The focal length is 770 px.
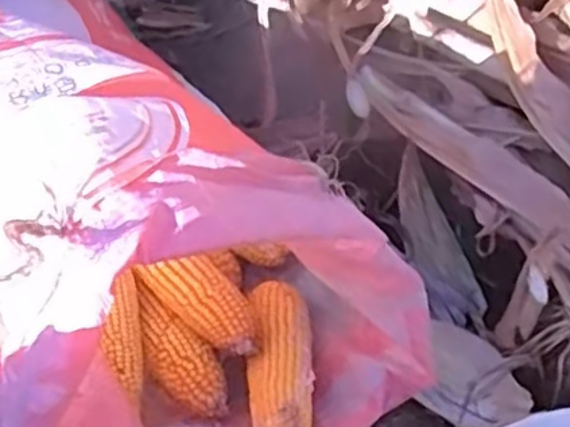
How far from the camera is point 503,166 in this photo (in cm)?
80.3

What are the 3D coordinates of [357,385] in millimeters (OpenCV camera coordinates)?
(63, 152, 691)

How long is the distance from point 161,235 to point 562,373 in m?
0.436

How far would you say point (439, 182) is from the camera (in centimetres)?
88.6

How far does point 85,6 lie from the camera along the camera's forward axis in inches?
39.35

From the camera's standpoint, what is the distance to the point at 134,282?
711 mm

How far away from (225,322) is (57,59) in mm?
272

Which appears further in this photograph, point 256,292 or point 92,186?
point 256,292

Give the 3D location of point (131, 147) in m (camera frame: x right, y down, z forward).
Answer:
(-0.106, -0.046, 0.521)

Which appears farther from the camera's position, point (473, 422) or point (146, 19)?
point (146, 19)

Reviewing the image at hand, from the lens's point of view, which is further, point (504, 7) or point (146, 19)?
point (146, 19)

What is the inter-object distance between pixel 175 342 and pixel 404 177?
1.098 feet

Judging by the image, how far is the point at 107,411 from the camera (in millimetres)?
600

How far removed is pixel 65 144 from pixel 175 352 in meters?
0.253

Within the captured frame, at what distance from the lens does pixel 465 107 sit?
926mm

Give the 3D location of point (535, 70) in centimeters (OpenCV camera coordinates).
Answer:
(26.5, -15.3, 86.1)

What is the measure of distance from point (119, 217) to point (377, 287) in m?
0.248

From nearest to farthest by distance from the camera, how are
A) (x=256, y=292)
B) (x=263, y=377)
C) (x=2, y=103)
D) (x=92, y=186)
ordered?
(x=92, y=186) < (x=2, y=103) < (x=263, y=377) < (x=256, y=292)

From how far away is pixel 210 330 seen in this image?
2.246 feet

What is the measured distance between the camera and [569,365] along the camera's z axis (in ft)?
2.338

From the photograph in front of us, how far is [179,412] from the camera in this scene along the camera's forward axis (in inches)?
27.37

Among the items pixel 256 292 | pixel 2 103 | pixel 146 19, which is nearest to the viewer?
pixel 2 103

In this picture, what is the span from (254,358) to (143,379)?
10.3 cm
